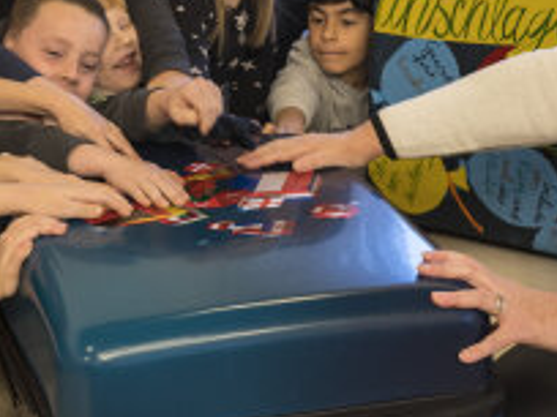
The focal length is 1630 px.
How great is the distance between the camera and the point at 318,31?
2641 mm

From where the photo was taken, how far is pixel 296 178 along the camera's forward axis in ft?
6.00

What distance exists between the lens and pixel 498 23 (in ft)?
7.42

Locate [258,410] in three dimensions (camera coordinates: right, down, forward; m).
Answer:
(-0.02, 0.17, 1.37)

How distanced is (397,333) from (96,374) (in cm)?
26

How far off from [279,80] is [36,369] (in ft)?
4.02

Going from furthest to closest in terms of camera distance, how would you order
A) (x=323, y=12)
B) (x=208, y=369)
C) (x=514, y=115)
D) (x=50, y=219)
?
(x=323, y=12)
(x=514, y=115)
(x=50, y=219)
(x=208, y=369)

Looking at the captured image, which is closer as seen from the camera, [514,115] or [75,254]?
[75,254]

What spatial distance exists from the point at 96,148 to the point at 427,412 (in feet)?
1.97

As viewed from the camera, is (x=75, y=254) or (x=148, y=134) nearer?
(x=75, y=254)

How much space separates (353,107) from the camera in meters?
2.60

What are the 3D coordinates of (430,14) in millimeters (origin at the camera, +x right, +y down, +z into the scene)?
(212, -274, 2318)

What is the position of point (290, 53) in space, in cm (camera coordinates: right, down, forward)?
(2, -26, 271)

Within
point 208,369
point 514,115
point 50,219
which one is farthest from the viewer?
point 514,115

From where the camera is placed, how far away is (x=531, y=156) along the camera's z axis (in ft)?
7.32

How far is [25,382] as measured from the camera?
1.51 m

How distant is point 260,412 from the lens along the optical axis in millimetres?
1374

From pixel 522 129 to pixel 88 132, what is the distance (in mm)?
548

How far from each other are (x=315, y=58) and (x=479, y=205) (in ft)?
1.60

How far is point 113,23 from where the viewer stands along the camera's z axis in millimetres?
2490

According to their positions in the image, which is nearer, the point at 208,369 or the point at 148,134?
the point at 208,369

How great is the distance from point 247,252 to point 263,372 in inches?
6.6

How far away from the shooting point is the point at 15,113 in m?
2.12
